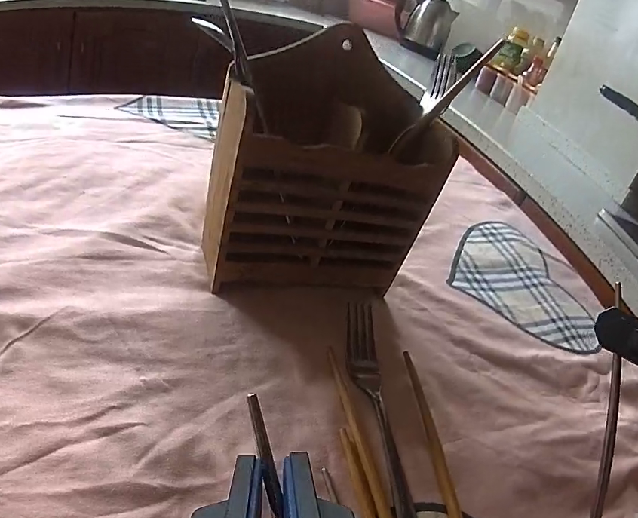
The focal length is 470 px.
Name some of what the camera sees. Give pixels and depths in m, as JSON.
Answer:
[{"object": "dark chopstick", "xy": [257, 416], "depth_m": 0.238}, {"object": "kettle", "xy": [429, 16], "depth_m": 1.403}, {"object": "slatted wooden utensil holder", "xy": [327, 209], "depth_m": 0.299}, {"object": "metal fork", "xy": [365, 352], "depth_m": 0.309}]

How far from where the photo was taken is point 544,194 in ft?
2.075

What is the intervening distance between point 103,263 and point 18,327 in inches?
3.17

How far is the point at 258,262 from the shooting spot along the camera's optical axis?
1.012 feet

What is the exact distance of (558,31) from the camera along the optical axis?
1150mm

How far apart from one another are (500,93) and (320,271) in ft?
3.524

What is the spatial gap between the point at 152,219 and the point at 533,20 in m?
1.422

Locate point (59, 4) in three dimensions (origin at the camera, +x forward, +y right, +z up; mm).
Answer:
(988, -656, 734)

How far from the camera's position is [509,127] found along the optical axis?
0.909m

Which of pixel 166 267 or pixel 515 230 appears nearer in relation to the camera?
pixel 166 267

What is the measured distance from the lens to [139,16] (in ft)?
3.643

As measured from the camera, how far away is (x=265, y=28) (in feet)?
4.133

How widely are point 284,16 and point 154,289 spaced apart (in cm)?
122.6

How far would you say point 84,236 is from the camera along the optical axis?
30.9 centimetres

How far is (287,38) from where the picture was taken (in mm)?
1297

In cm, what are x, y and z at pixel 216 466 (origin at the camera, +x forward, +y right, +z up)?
(20.7, -4.9, -10.0)

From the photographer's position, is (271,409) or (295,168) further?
(295,168)

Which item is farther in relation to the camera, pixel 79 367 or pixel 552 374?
pixel 552 374
